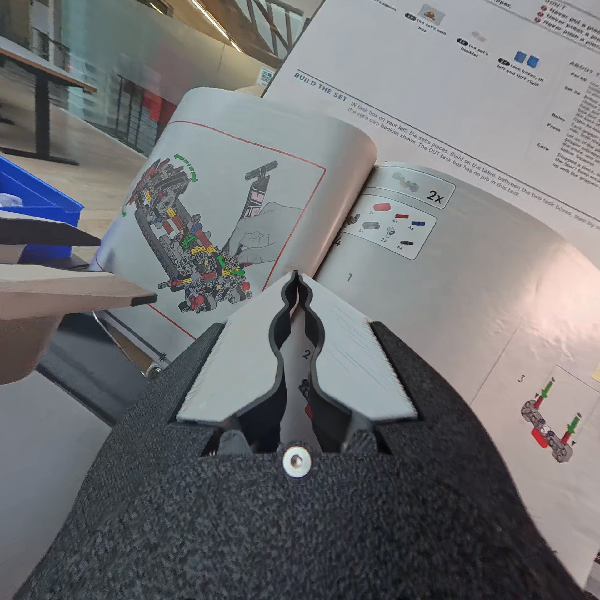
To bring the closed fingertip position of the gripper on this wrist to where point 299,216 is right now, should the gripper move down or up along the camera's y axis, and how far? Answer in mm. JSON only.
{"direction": "up", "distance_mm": 38}

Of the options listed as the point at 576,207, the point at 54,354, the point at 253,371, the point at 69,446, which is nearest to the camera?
the point at 253,371

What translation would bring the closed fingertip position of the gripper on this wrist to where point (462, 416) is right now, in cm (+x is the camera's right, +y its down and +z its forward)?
(4.2, 4.4, -8.8)

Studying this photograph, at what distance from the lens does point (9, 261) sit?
0.157 metres

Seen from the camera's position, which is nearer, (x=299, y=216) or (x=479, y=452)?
(x=479, y=452)

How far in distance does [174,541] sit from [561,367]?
0.726 ft

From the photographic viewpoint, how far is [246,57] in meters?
3.334

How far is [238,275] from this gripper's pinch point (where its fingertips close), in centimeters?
4.2

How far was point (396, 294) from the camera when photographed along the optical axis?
0.148 metres

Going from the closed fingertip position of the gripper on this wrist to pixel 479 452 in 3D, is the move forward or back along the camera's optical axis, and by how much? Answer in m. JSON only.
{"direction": "back", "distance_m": 0.095}

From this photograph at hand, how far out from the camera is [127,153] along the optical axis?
3.917 m

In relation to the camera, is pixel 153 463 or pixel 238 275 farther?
pixel 238 275

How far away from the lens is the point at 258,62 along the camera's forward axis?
3297mm

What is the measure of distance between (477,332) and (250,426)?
0.482 feet

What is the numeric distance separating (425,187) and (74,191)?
296.1 cm

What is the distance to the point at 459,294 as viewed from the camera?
5.84 inches

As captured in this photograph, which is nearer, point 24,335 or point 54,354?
point 24,335

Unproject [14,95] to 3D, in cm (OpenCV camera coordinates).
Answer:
(-410.9, -294.5, 361.9)

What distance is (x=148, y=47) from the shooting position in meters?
3.656

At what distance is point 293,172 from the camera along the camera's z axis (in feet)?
0.531

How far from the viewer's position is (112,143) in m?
4.033

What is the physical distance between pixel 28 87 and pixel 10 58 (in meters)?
3.634

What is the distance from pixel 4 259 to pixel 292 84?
0.224 meters

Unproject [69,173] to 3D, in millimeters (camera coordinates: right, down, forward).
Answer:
(-2181, -1193, 2383)

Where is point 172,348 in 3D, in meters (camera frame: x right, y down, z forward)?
(-0.087, 0.033, 0.171)

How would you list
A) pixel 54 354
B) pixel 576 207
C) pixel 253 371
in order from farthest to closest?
pixel 54 354 > pixel 576 207 > pixel 253 371

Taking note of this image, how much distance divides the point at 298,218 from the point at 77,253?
170.5 centimetres
